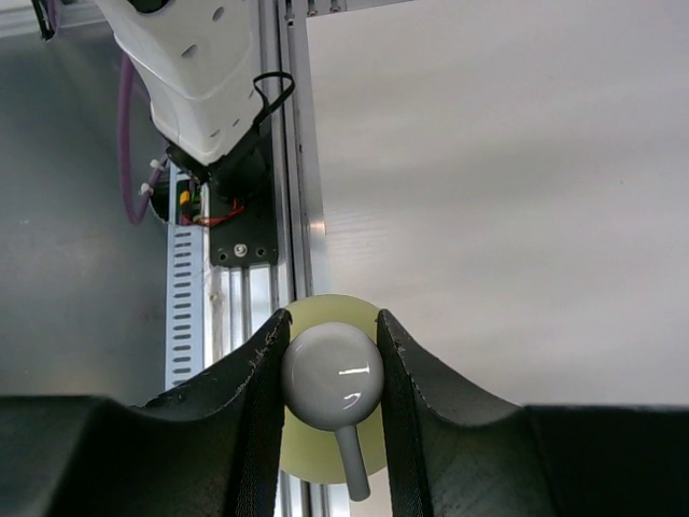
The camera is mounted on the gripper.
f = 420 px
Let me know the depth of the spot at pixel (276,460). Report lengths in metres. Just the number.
0.115
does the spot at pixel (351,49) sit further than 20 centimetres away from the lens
yes
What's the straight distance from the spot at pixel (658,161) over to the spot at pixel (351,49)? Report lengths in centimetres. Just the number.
34.9
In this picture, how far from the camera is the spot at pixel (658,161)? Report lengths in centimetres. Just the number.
41.7
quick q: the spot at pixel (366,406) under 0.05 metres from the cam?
no
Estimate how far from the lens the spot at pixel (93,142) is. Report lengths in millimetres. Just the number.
494
